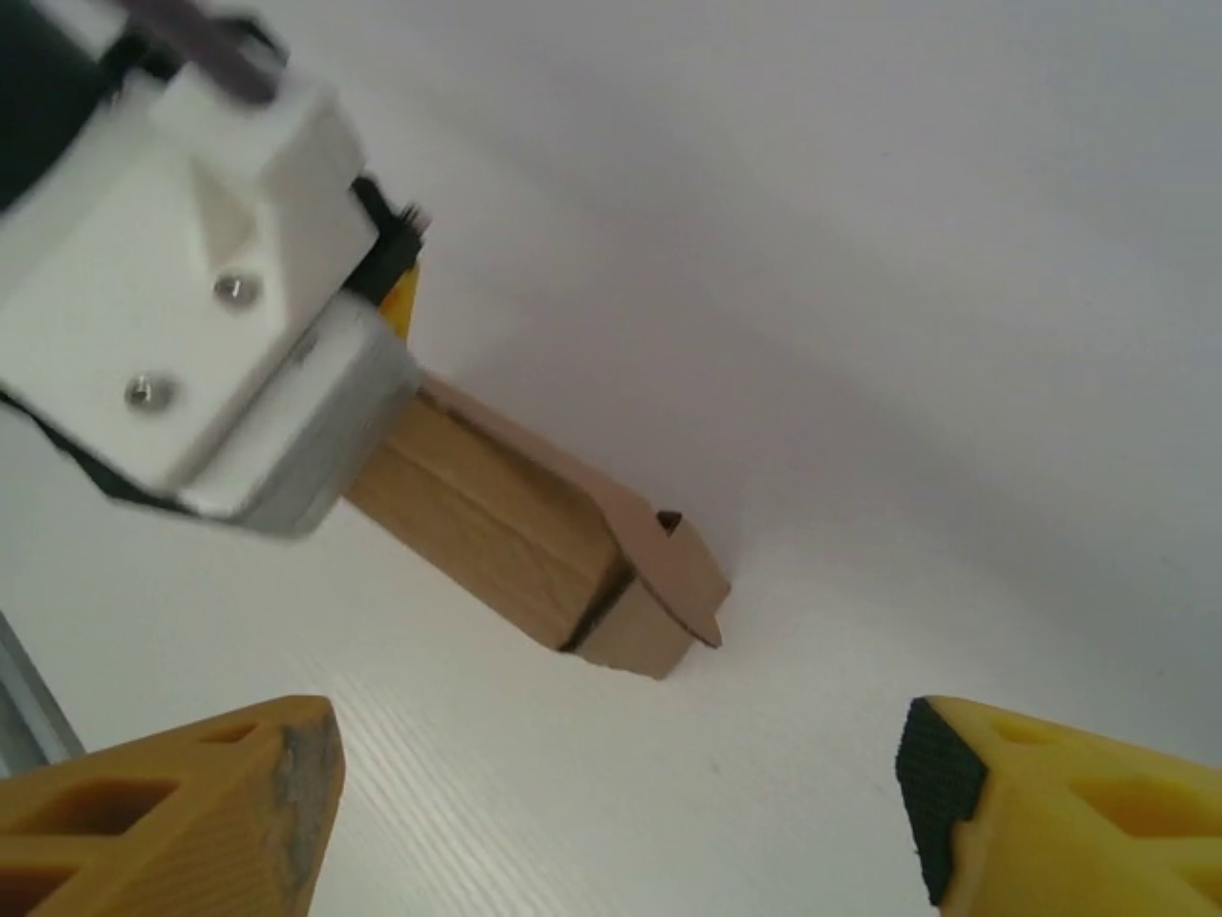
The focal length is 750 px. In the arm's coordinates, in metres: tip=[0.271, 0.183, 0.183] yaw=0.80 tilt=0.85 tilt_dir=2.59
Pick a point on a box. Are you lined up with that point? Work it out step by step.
Box: at (501, 512)
Going straight down, the gripper lands at: (746, 744)
Error right in the image ≈ -0.040 m
Error up in the image ≈ 0.048 m
Image right, in the arm's axes = (cos(yaw), sin(yaw)) = (cos(0.80), sin(0.80)) = (0.697, 0.717)
Image up, in the arm's axes = (-sin(yaw), cos(yaw)) = (-0.717, 0.697)
Move = error right × image right + error up × image up = -0.040 × (0.697, 0.717) + 0.048 × (-0.717, 0.697) = (-0.062, 0.005) m
New position = tip + move = (0.271, 0.183) + (-0.062, 0.005) = (0.209, 0.188) m
Distance to move = √((-0.062)² + 0.005²) = 0.062 m
Lined up (within 0.02 m)? 0.062 ≥ 0.02, so no
